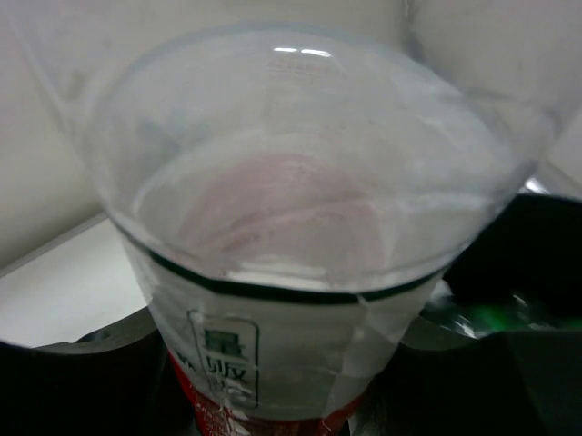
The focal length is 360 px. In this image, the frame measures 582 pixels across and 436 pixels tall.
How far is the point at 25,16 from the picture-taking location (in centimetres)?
51.4

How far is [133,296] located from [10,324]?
1.097ft

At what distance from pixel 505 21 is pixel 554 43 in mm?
80

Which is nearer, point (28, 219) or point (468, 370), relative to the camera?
point (468, 370)

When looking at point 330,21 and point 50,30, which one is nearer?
point 50,30

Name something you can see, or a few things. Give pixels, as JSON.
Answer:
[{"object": "clear bottle", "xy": [300, 182]}]

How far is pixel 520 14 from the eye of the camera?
17.21 inches

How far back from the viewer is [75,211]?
0.825 m

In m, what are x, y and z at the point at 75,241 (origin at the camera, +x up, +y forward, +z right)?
(-0.047, 0.809, -0.492)

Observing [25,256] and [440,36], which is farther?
[25,256]

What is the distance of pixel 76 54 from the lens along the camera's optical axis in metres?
0.554

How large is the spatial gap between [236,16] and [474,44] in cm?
37.5

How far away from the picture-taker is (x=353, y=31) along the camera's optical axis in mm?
665

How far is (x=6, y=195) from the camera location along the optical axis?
2.441 feet

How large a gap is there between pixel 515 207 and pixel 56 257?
89.6 cm

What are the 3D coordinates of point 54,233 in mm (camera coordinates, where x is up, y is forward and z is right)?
(-32, 863, -579)

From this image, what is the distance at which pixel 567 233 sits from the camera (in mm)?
232

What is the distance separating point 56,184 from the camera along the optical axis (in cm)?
75.4
